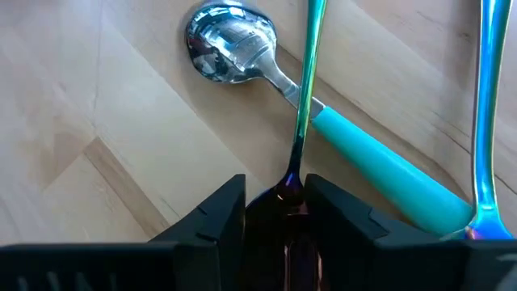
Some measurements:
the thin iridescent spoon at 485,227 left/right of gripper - right
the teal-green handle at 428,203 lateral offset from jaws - 0.05 m right
